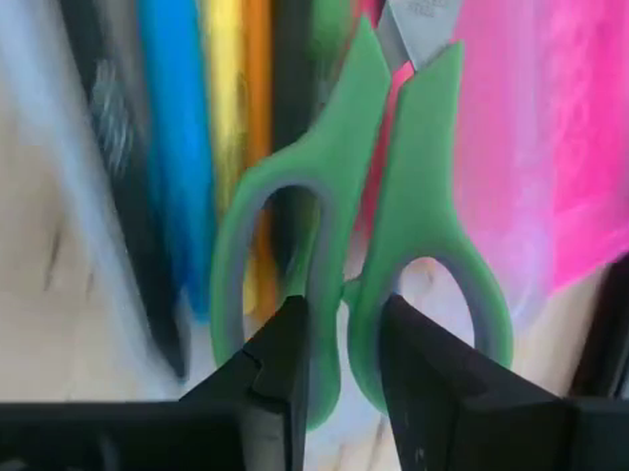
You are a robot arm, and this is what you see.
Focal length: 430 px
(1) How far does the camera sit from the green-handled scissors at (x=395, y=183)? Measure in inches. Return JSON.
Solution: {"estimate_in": 3.9}
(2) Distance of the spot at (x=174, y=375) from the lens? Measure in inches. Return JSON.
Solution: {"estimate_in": 5.2}
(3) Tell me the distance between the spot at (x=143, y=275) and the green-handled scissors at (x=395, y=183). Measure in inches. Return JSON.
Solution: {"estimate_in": 2.8}
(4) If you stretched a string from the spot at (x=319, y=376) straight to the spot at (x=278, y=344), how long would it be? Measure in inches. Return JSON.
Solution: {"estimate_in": 1.3}
